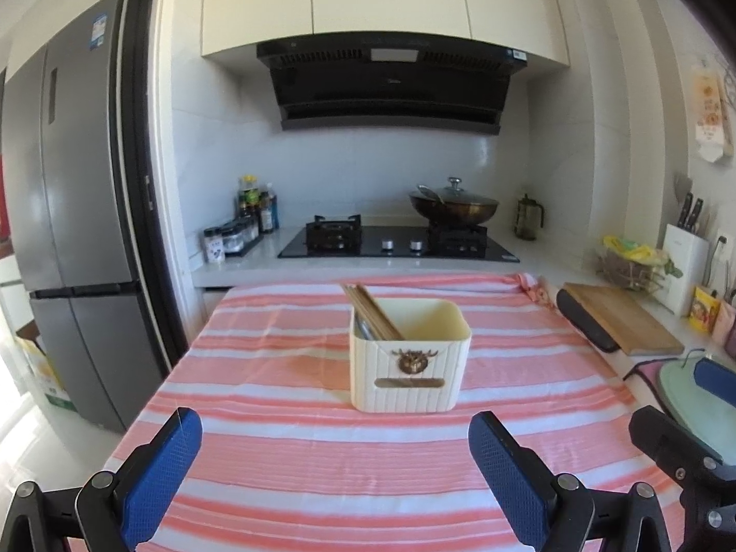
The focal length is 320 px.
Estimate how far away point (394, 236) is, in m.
1.09
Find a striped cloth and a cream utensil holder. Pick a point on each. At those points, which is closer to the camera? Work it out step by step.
Striped cloth: pixel (303, 491), depth ≈ 33.6 cm
Cream utensil holder: pixel (415, 375), depth ≈ 40.8 cm
Depths: 33.6 < 40.8
Closer: striped cloth
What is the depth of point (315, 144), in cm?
119.9
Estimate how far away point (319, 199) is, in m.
1.31
